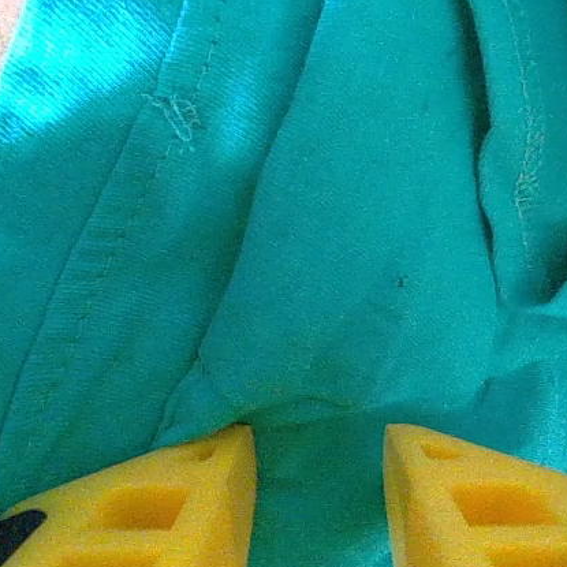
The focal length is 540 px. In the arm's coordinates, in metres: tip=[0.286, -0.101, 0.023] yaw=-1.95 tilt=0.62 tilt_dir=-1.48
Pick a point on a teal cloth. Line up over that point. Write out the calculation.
Teal cloth: pixel (288, 174)
Where the gripper would land: (317, 453)
Offset right in the picture ~ -0.008 m
Offset up in the picture ~ 0.048 m
Picture right, in the arm's axes = (cos(yaw), sin(yaw)) = (cos(-1.95), sin(-1.95)) = (-0.370, -0.929)
Picture up, in the arm's axes = (-sin(yaw), cos(yaw)) = (0.929, -0.370)
Move = offset right * picture right + offset up * picture up = -0.008 * (-0.370, -0.929) + 0.048 * (0.929, -0.370) = (0.048, -0.010) m
New position = tip + move = (0.286, -0.101) + (0.048, -0.010) = (0.334, -0.111) m
Distance to move = sqrt(0.048**2 + (-0.010)**2) = 0.049 m
Lined up before moving (within 0.02 m)? 0.049 >= 0.02, so no
